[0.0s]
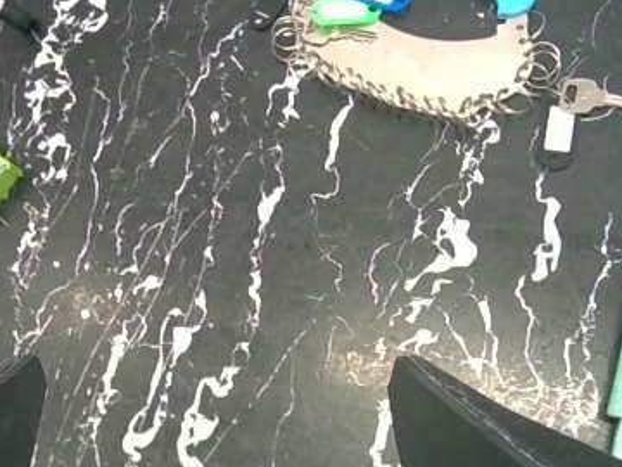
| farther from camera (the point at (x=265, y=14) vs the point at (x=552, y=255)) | point at (x=265, y=14) |
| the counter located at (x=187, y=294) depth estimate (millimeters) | 465 |
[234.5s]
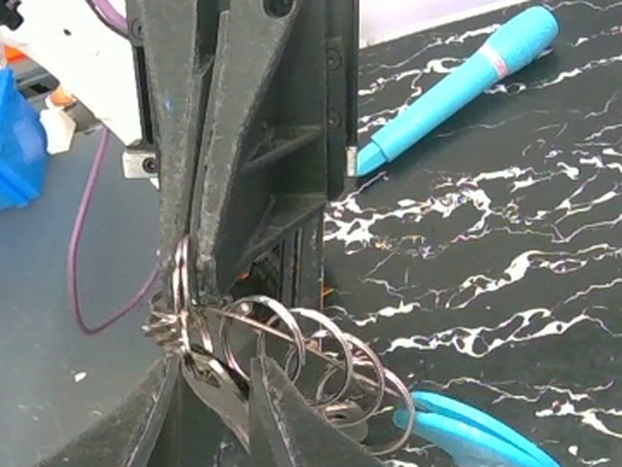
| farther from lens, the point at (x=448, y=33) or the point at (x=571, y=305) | point at (x=448, y=33) |
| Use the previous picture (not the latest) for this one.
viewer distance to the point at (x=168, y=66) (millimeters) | 527 |
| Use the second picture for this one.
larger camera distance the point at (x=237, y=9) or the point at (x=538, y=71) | point at (x=538, y=71) |
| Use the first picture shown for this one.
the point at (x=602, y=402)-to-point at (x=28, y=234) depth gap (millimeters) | 117 |
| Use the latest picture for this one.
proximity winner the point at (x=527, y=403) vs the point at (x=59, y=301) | point at (x=527, y=403) |
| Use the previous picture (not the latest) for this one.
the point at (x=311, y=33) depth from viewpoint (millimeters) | 503 |
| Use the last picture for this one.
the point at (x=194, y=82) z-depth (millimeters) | 173 |
